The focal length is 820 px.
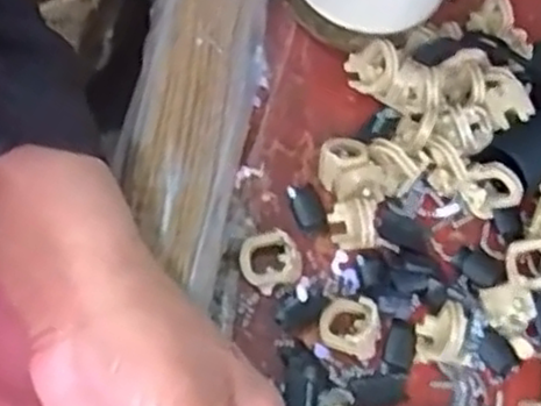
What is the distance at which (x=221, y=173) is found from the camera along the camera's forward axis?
35.8 centimetres

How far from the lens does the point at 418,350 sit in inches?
13.80

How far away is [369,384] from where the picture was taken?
343 millimetres

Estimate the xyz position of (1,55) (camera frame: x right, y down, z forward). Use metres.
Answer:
(-0.087, -0.048, 0.270)

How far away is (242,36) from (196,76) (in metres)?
0.03

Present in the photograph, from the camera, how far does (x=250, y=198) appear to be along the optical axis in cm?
36.6

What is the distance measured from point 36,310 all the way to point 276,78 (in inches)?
6.61

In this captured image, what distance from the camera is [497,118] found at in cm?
37.3

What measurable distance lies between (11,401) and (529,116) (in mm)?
260

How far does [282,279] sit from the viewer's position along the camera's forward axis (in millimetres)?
351

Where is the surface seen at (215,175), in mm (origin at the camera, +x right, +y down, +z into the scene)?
(-23, -12, 355)

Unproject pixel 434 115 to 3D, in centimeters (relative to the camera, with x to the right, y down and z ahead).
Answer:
(7.6, -4.1, 37.5)

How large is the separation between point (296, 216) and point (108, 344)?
0.13m

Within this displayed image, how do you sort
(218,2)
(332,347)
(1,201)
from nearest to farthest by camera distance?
(1,201), (332,347), (218,2)

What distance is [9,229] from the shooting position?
27.7 cm

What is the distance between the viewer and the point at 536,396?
35.5 cm

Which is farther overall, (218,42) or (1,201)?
(218,42)

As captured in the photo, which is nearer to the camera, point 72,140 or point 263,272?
point 72,140

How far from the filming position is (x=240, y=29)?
1.229 feet

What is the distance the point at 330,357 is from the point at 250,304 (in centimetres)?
4.1

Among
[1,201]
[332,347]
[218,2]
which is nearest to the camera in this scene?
[1,201]

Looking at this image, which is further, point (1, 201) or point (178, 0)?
point (178, 0)

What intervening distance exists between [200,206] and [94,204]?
78mm
